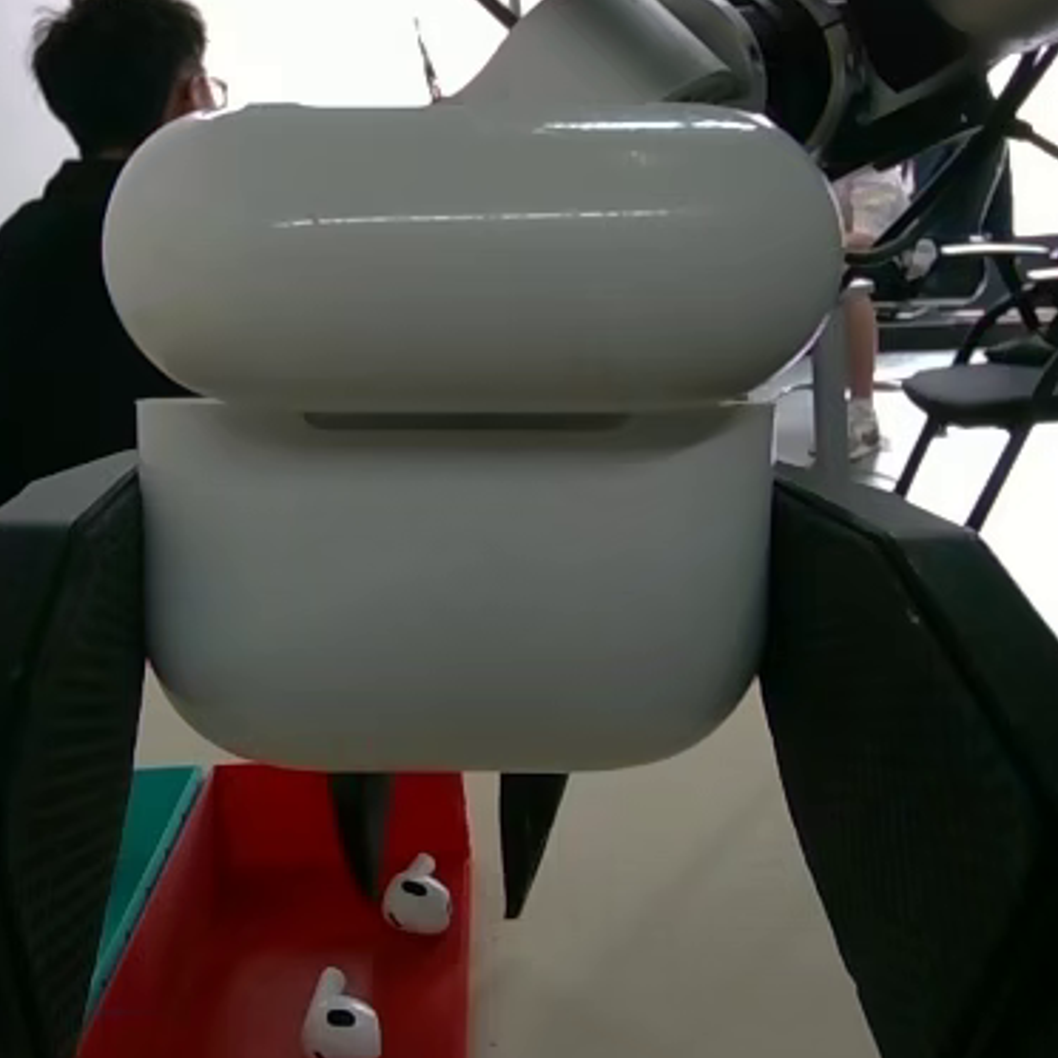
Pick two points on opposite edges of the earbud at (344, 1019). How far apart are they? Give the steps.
Physical size: about 1.7 cm
Edges: (305, 1019), (376, 1019)
Apparent size = 376 - 305 = 71 px
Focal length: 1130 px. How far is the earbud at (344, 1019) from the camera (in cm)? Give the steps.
Distance = focal length * physical size / apparent size = 1130 * 1.7 / 71 = 27.1 cm
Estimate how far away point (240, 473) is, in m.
0.088
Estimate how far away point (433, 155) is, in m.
0.078
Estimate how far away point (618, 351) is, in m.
0.078
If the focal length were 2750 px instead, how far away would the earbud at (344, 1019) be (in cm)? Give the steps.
Distance = focal length * physical size / apparent size = 2750 * 1.7 / 71 = 65.8 cm
